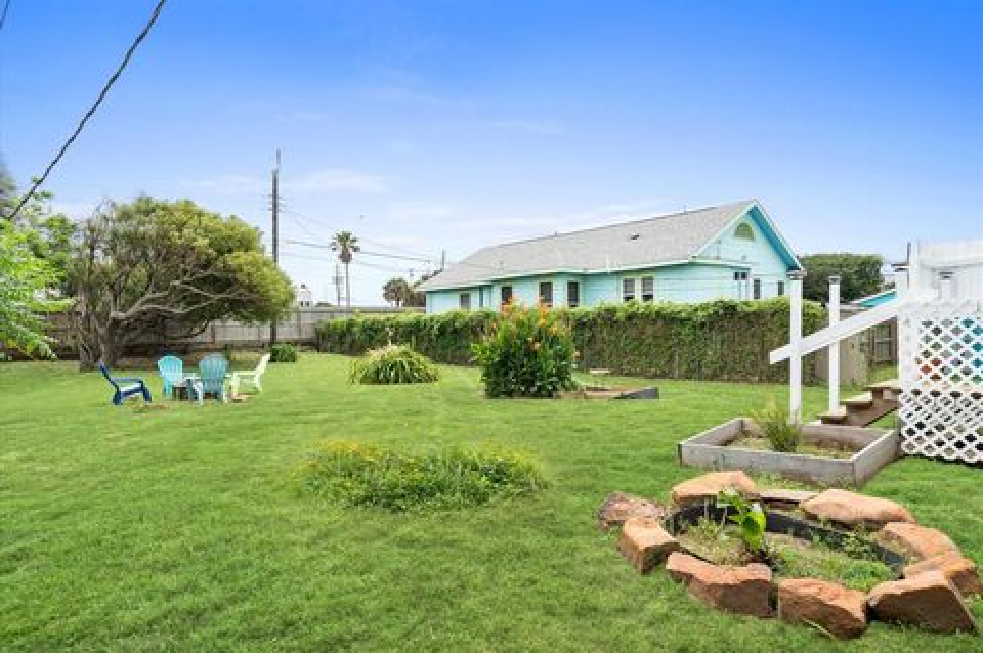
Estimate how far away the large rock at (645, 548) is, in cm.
284.6
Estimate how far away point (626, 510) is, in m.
3.422
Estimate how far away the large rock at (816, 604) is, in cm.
227.9
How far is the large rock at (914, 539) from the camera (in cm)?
280.1
